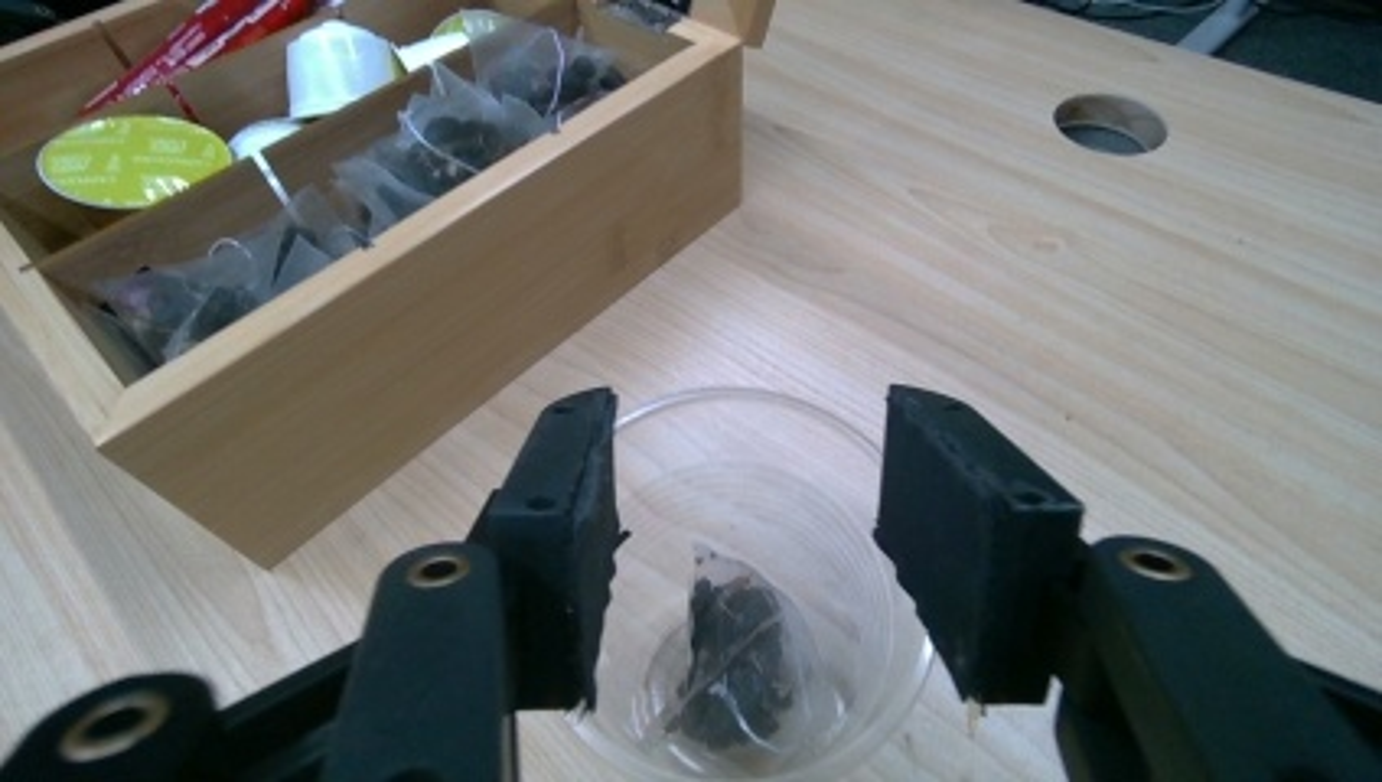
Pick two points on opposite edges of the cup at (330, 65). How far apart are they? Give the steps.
Real size ≈ 3.9 cm
Opposite edges: (288, 88), (380, 39)
Size in the image = √((380 - 288)² + (88 - 39)²) = 104 px
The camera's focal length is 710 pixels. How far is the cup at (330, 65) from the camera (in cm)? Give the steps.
Depth = focal length · real size / size in the image = 710 · 3.9 / 104 = 26.6 cm
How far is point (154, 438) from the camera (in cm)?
17.1
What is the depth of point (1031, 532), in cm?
7.1
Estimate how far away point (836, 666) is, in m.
0.197
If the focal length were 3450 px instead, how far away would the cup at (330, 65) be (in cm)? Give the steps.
Depth = focal length · real size / size in the image = 3450 · 3.9 / 104 = 129.4 cm
